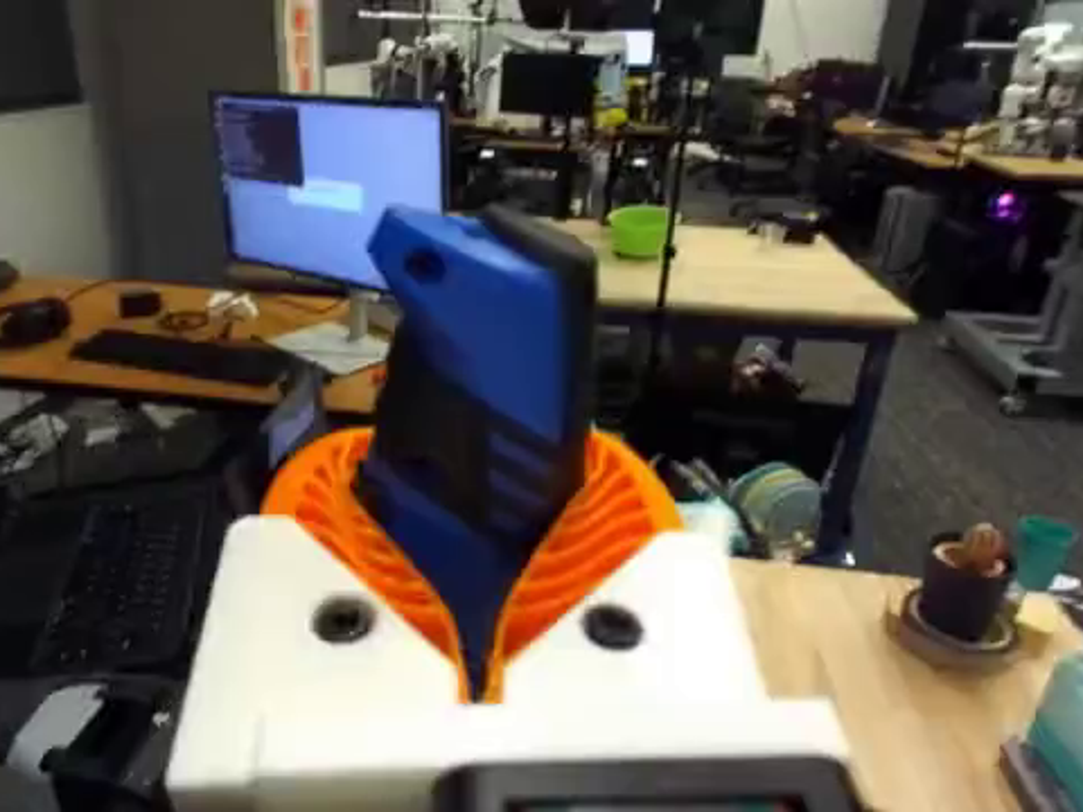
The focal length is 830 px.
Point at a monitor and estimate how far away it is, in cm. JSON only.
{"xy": [328, 159], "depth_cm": 151.1}
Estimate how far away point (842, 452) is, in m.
2.14
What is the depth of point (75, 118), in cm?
288.8
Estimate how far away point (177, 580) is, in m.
0.86
